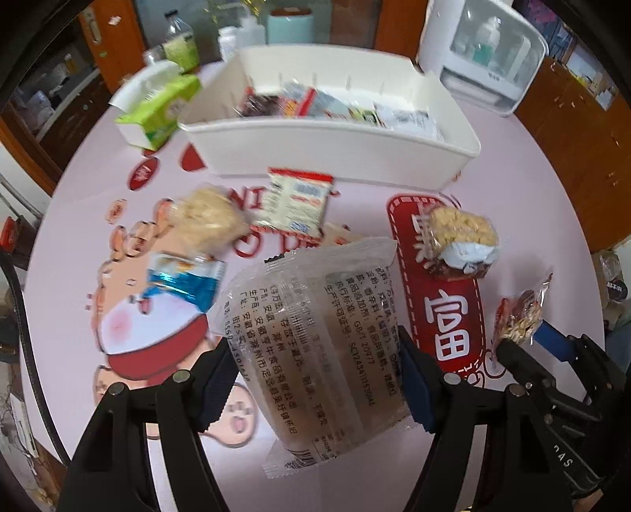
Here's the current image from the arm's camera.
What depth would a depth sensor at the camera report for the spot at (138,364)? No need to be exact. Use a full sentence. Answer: The camera sees the spot at (138,364) at a depth of 187 mm.
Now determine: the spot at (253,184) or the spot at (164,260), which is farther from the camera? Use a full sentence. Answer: Between the spot at (253,184) and the spot at (164,260), the one lying at greater depth is the spot at (253,184).
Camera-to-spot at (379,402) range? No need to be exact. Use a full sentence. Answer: The z-distance from the camera to the spot at (379,402) is 93 mm.
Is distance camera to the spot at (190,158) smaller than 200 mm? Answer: Nope
